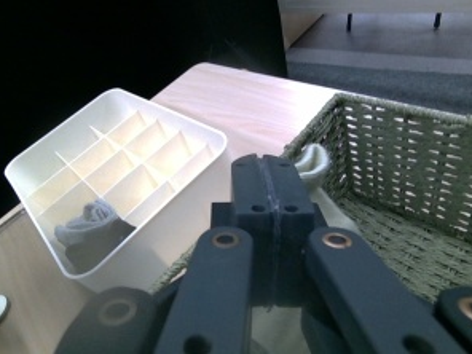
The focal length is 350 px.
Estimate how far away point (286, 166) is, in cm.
11.1
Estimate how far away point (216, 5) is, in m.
1.473
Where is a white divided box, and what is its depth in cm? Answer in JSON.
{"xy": [129, 153], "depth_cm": 45.1}
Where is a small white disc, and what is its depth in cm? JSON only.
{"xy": [0, 310], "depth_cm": 38.6}
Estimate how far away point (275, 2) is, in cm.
128.1
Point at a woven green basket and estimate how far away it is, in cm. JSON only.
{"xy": [447, 182], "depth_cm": 25.8}
